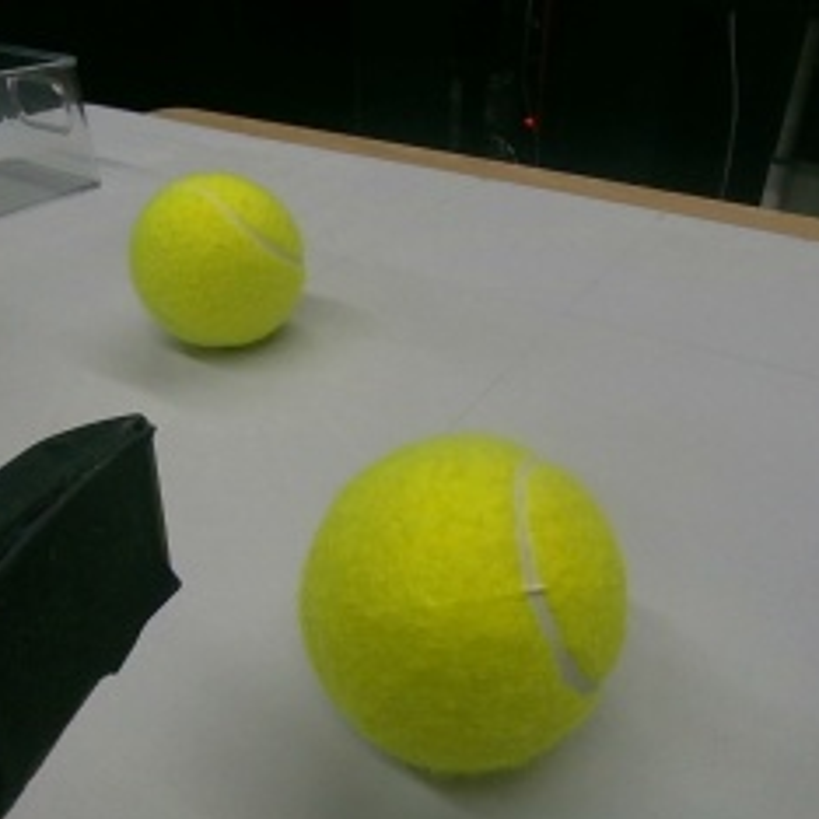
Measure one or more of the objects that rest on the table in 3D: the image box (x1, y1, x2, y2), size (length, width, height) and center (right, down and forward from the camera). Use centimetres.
- yellow tennis ball: [298, 434, 626, 774]; [5.7, 4.4, 6.4]; [1.0, 4.6, 14.7] cm

